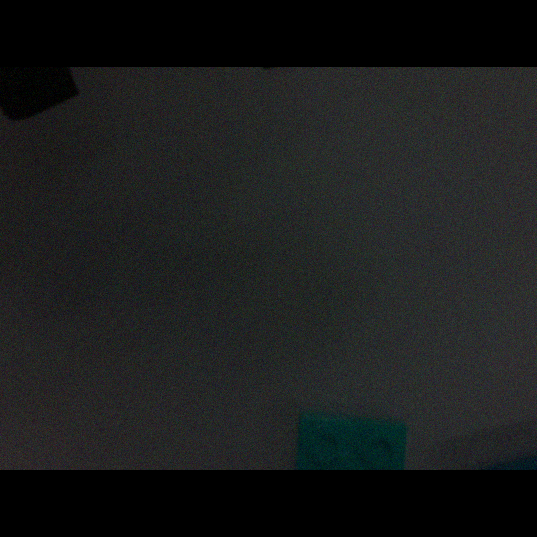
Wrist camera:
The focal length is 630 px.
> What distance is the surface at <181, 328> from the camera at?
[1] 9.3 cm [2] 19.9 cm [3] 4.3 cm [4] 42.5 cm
[2]
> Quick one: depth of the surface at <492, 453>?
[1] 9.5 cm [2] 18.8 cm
[2]
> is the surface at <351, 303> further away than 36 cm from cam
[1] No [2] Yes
[1]
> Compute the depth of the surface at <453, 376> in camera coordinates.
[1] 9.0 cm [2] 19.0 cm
[2]
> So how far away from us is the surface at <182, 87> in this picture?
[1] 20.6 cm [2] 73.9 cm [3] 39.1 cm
[1]
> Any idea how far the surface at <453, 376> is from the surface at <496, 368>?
1.2 cm
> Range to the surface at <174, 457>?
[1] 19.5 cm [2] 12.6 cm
[1]
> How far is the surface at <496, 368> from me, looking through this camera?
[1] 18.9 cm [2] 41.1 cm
[1]
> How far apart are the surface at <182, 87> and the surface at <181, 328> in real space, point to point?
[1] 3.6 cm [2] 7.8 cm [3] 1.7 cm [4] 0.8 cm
[2]
